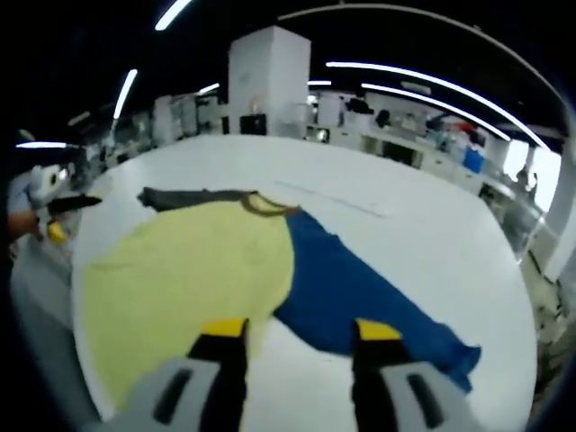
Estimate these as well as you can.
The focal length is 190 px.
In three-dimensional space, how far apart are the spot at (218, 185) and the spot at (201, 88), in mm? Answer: 6283 mm.
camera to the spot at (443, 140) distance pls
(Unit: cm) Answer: 361.8 cm.
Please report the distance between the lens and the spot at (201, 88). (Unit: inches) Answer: 159.4 in.
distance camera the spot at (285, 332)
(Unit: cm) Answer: 17.5 cm.
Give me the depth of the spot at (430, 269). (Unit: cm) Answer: 24.4 cm.
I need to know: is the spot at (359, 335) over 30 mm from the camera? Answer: Yes.
